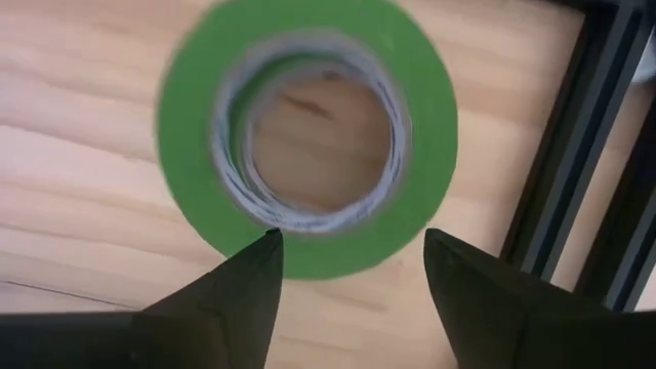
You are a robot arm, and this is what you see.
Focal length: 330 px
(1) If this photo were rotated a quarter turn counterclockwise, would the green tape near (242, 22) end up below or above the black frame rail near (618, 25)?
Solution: below
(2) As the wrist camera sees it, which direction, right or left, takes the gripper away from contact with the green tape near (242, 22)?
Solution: right
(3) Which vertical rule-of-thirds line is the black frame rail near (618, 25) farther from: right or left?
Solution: left
